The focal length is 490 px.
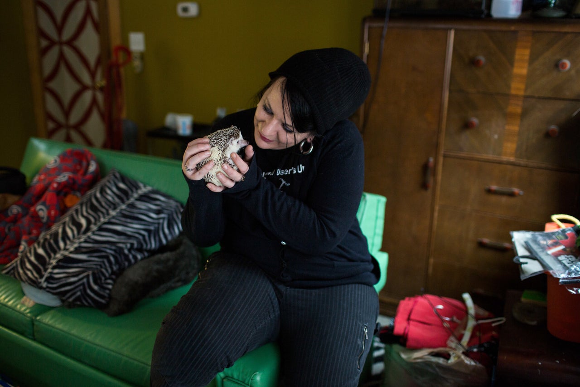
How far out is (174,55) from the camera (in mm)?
3330

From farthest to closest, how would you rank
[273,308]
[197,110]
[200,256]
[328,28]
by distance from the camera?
[197,110] → [328,28] → [200,256] → [273,308]

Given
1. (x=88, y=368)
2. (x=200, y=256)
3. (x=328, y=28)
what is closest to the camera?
(x=88, y=368)

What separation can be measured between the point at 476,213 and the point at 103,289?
1539 mm

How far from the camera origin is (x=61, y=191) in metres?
2.06

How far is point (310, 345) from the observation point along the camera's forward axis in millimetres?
1206

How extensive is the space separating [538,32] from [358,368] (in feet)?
4.78

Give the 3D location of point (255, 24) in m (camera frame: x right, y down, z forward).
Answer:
(-0.21, -1.02, 2.96)

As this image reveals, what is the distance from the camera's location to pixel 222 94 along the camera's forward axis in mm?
3219

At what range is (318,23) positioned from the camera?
274 cm

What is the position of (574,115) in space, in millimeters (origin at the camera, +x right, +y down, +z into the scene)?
(1091, -299, 1876)

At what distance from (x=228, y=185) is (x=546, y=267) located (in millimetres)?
909

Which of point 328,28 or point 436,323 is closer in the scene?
point 436,323

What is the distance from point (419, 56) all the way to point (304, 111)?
104 centimetres

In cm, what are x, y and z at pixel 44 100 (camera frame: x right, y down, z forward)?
(-189, -71, 377)

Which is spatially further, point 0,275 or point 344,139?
point 0,275

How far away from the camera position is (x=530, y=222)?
205cm

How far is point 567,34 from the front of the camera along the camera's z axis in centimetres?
182

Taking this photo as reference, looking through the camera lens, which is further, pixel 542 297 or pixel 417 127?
pixel 417 127

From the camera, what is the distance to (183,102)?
340 centimetres

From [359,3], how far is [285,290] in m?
1.84

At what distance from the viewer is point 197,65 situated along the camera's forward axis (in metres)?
3.26

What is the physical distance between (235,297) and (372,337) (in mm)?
385
